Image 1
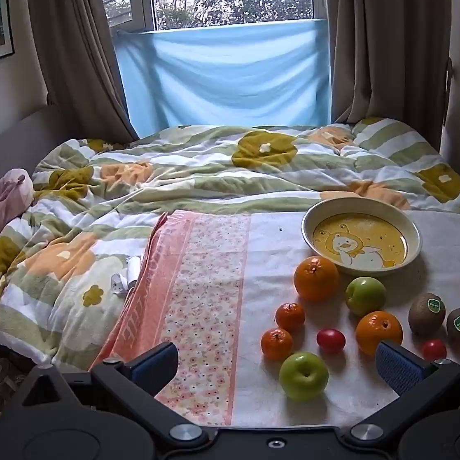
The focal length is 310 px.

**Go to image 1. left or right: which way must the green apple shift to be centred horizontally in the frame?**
left

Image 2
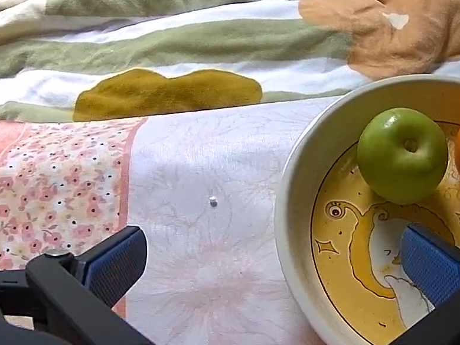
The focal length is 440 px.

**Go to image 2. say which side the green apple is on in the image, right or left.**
right

